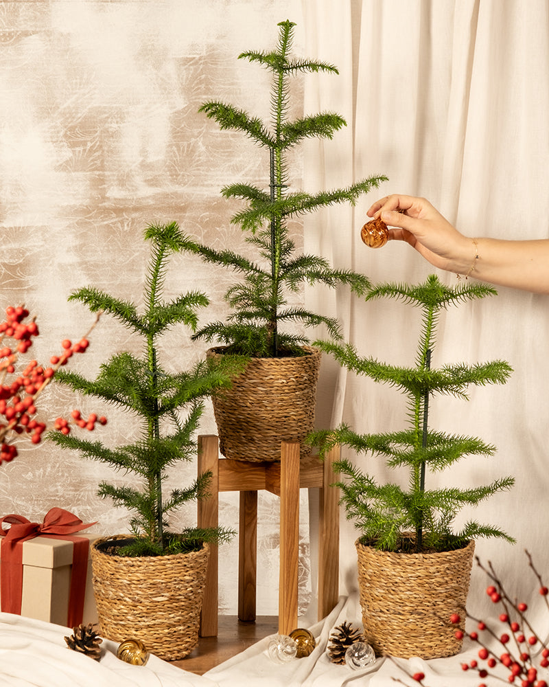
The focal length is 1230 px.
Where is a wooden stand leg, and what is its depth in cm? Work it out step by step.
Location: (210, 521)
Edges: (210, 435), (210, 635)
Span in the image = 635 - 435 = 200 px
Physical span: about 32.1 cm
Depth = focal length * physical span / span in the image = 1230 * 32.1 / 200 = 197.4 cm
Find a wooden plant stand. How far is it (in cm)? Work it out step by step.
Location: (289, 527)
Edges: (278, 631), (281, 443)
Span in the image = sqrt((281 - 278)^2 + (631 - 443)^2) = 188 px
Physical span: about 30.4 cm
Depth = focal length * physical span / span in the image = 1230 * 30.4 / 188 = 198.9 cm
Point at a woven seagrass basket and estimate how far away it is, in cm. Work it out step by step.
Location: (151, 598)
Edges: (92, 567), (199, 621)
Span in the image = sqrt((199 - 92)^2 + (621 - 567)^2) = 120 px
Physical span: about 17.5 cm
Depth = focal length * physical span / span in the image = 1230 * 17.5 / 120 = 179.4 cm
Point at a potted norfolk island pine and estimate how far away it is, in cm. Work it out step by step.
Location: (272, 271)
Edges: (261, 460), (289, 24)
Span in the image = sqrt((289 - 261)^2 + (460 - 24)^2) = 437 px
Physical span: about 69.8 cm
Depth = focal length * physical span / span in the image = 1230 * 69.8 / 437 = 196.5 cm
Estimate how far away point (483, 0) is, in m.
2.050
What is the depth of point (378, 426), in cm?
215.5
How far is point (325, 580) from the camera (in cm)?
202.7
